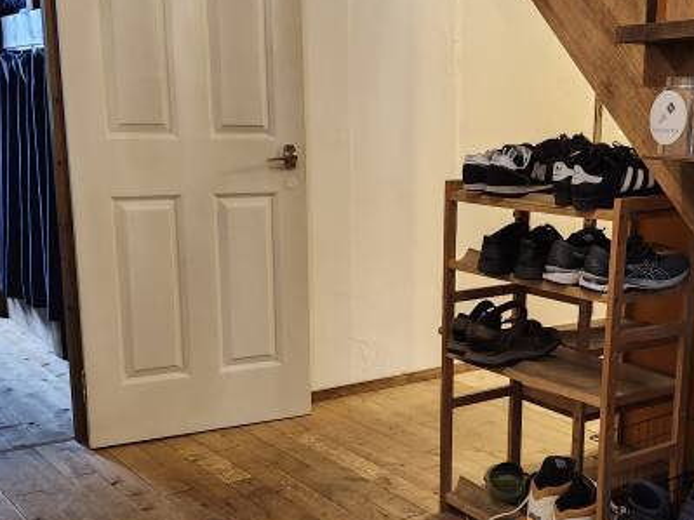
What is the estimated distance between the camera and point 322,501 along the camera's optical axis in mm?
2686

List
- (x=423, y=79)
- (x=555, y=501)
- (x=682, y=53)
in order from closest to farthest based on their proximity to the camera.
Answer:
1. (x=682, y=53)
2. (x=555, y=501)
3. (x=423, y=79)

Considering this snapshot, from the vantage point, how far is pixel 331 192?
3.57 m

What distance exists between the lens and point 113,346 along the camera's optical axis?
3131 millimetres

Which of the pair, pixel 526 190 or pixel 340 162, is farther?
pixel 340 162

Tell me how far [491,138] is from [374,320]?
2.92 feet

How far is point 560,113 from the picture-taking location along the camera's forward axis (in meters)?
4.07

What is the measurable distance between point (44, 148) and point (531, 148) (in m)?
2.40

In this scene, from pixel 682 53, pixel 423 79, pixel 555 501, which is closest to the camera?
pixel 682 53

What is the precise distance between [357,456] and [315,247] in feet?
2.81

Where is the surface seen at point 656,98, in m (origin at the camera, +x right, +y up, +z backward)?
(0.52, 0.27, -1.60)

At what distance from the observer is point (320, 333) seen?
3616 millimetres

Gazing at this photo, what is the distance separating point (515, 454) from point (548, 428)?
0.70m

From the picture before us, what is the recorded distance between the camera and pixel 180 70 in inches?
123

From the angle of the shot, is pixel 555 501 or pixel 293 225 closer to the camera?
pixel 555 501

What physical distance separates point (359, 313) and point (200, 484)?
1.08m

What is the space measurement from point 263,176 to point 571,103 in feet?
5.04

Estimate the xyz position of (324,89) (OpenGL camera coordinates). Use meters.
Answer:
(-0.07, 0.61, -3.51)

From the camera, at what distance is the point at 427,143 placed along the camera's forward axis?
3.77m

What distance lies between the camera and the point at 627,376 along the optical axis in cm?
228

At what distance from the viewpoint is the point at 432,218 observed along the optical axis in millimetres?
3825

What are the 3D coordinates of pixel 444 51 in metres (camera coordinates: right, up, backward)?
(0.38, 0.81, -3.76)

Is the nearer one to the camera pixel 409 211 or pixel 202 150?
pixel 202 150
